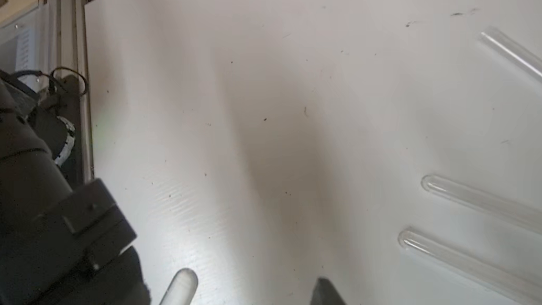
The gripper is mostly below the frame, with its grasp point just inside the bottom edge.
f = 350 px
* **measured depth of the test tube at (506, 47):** 30.3 cm.
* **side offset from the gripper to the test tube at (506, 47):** Right: 24.2 cm.
